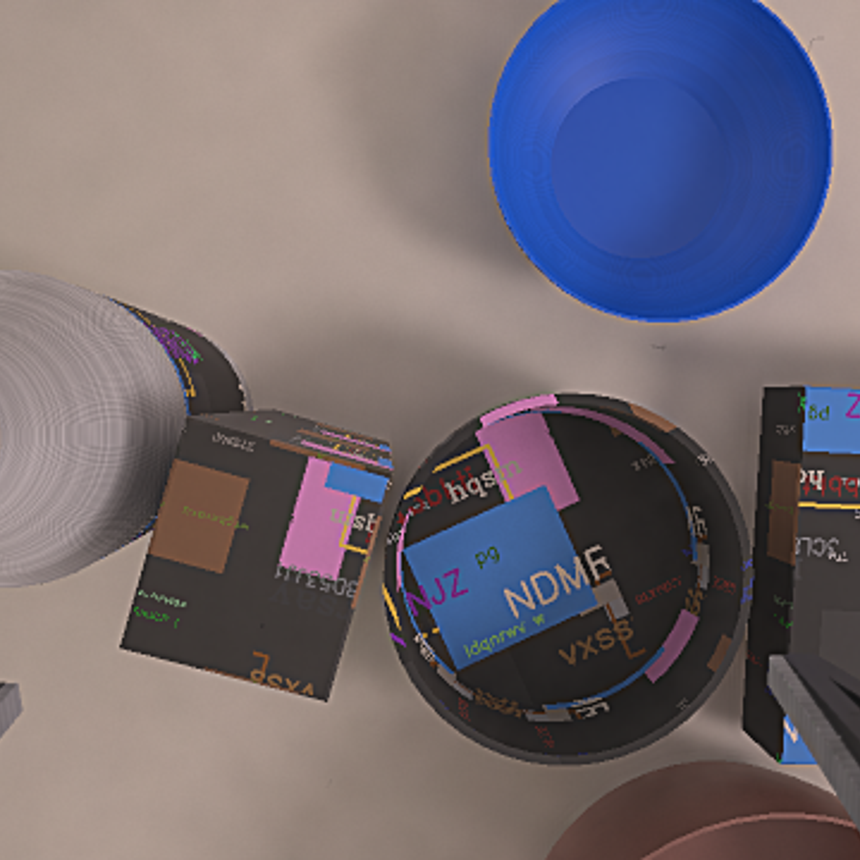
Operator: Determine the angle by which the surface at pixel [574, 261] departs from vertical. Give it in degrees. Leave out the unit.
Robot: 50
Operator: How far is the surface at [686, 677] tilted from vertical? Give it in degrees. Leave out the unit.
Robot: 2
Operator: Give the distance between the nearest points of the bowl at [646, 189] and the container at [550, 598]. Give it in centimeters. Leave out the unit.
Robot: 2.5
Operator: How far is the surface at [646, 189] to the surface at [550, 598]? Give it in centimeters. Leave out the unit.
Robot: 14.2
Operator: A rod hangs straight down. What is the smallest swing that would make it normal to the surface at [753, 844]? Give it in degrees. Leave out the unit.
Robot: 0
